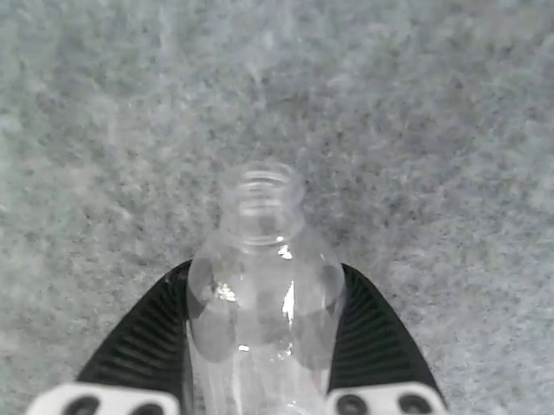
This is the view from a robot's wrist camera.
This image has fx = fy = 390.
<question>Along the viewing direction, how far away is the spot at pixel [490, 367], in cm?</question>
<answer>roughly 15.0 cm</answer>
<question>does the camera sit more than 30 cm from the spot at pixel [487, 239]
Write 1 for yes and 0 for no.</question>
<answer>0</answer>
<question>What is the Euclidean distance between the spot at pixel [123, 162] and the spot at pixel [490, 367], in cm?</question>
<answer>roughly 15.2 cm</answer>
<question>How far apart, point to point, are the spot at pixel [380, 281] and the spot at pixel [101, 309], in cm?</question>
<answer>roughly 10.0 cm</answer>
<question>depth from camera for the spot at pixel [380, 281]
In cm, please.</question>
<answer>roughly 13.5 cm</answer>
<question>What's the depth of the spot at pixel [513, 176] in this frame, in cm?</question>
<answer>roughly 12.0 cm</answer>
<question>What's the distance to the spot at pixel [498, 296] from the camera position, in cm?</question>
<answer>roughly 13.7 cm</answer>
